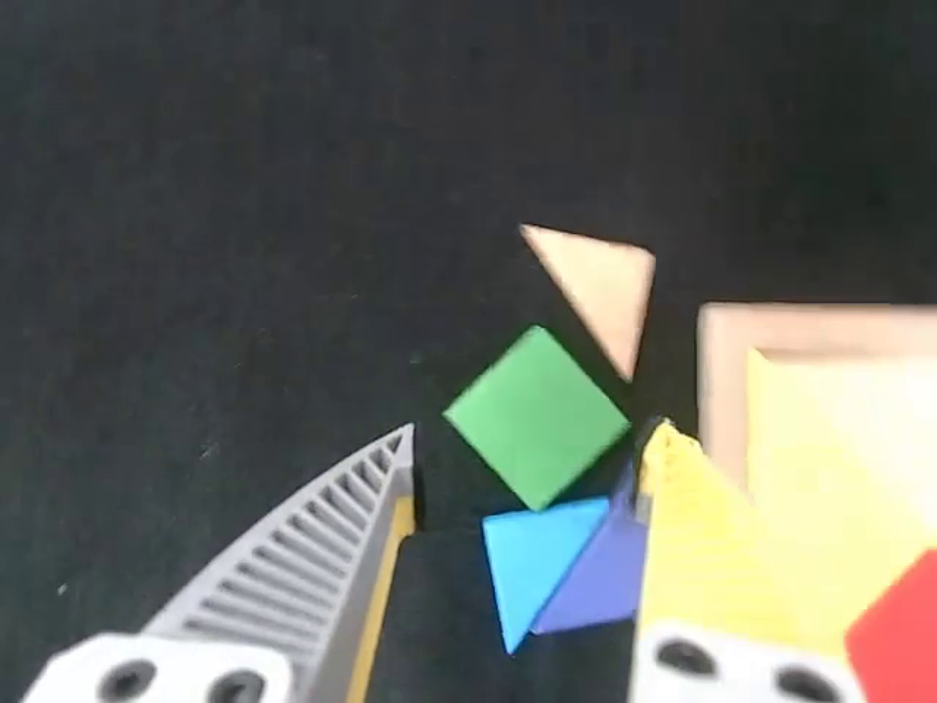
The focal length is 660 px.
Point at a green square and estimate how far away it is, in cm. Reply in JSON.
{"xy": [538, 418], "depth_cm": 17.6}
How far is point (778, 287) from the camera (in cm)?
18.1
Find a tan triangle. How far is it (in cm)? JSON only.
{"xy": [600, 286], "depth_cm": 17.9}
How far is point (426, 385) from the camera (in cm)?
18.1
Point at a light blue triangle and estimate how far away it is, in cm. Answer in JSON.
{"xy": [530, 563], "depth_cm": 17.7}
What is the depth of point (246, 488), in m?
0.18
